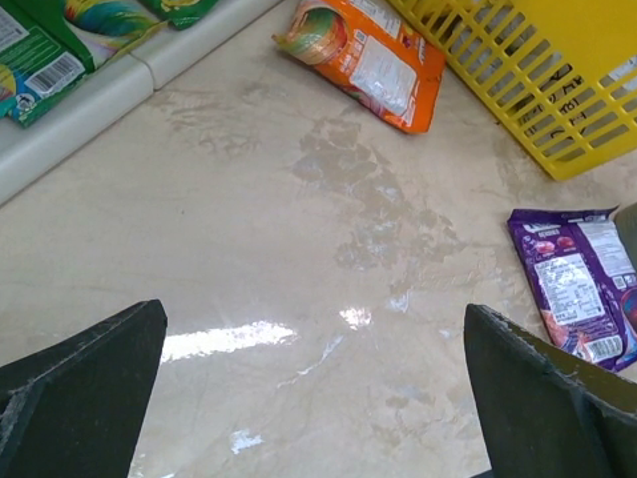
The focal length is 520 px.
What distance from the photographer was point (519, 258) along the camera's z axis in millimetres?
486

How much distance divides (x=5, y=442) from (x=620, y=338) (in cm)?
49.2

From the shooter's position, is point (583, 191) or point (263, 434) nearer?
point (263, 434)

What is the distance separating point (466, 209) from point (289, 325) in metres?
0.211

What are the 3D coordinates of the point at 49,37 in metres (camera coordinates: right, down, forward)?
(-0.181, -0.135, 0.351)

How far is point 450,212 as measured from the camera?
1.565 ft

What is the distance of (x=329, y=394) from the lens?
374mm

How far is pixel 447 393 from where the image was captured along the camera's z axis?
408 mm

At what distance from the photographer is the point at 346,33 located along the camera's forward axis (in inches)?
18.17

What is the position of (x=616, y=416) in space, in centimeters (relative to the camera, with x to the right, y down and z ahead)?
(4.1, 2.4, 6.9)

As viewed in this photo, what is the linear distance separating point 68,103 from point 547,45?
15.69 inches

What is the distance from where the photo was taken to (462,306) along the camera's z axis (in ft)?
1.455

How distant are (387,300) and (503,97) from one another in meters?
0.257

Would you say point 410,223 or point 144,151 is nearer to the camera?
point 144,151

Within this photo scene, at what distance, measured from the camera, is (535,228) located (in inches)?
19.04

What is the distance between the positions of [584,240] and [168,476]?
411mm

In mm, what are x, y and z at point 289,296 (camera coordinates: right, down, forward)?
(-22, 43, 391)

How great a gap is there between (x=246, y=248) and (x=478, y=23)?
1.029 ft

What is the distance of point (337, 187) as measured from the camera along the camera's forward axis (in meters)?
0.443

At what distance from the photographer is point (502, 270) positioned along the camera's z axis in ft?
1.552

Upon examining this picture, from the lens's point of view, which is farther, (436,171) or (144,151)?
(436,171)

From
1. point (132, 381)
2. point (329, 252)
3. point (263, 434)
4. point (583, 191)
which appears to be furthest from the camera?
point (583, 191)

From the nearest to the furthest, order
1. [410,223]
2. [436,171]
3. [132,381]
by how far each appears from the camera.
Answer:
[132,381] → [410,223] → [436,171]
